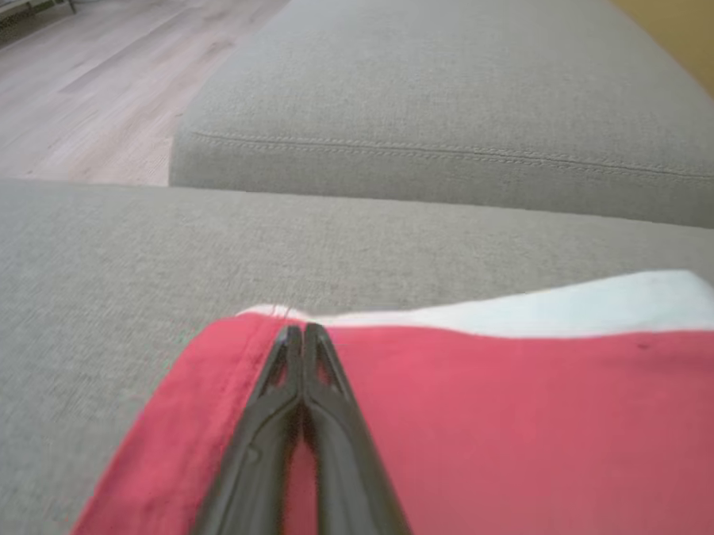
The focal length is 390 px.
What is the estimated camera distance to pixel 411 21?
499 mm

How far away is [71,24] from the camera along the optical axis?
6.526 ft

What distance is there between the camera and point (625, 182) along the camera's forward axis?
346 mm

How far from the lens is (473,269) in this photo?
0.563 feet

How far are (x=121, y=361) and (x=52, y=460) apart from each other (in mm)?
38

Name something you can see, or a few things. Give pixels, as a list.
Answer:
- white band (569,314)

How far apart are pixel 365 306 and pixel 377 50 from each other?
366 millimetres

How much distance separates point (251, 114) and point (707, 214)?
397 millimetres

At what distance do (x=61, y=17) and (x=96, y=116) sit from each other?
1632 mm

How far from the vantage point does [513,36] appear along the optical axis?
1.533ft

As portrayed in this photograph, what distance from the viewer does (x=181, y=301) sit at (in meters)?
0.153

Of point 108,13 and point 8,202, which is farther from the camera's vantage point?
point 108,13

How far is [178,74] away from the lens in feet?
4.622

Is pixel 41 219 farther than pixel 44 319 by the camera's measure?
Yes

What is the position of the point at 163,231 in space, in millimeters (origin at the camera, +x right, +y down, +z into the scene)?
(-100, -19, 193)

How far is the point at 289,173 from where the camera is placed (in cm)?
36.8

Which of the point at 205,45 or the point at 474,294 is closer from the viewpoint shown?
the point at 474,294

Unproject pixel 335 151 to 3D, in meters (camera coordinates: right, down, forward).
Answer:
(-0.021, -0.103, 0.362)
